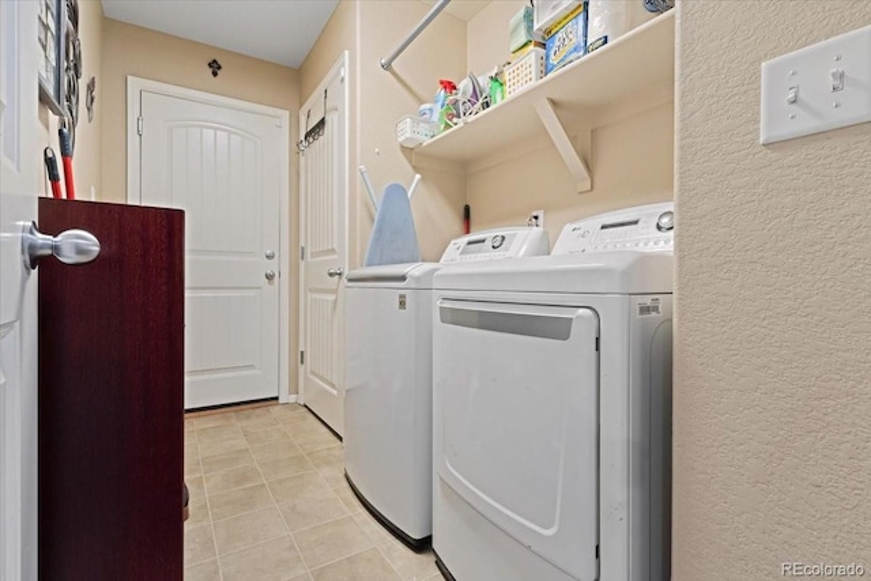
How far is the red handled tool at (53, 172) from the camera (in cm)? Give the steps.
Edges: (47, 146), (58, 198)
Real size across the line of sight ≈ 14.3 cm
Apparent size = √((58 - 47)² + (198 - 146)²) = 53 px
Focal length ≈ 410 px
Distance = focal length · real size / apparent size = 410 · 14.3 / 53 = 110.6 cm
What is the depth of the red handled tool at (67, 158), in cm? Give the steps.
Edges: (64, 126), (71, 199)
Real size across the line of sight ≈ 20.6 cm
Apparent size = √((71 - 64)² + (199 - 126)²) = 73 px
Distance = focal length · real size / apparent size = 410 · 20.6 / 73 = 115.7 cm
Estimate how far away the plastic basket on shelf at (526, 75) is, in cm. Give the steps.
Edges: (543, 49), (505, 97)
Real size across the line of sight ≈ 23.7 cm
Apparent size = √((543 - 505)² + (97 - 49)²) = 61 px
Distance = focal length · real size / apparent size = 410 · 23.7 / 61 = 159.3 cm
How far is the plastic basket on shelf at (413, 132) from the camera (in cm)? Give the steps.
Edges: (396, 131), (435, 131)
Real size across the line of sight ≈ 20.5 cm
Apparent size = 435 - 396 = 39 px
Distance = focal length · real size / apparent size = 410 · 20.5 / 39 = 215.5 cm
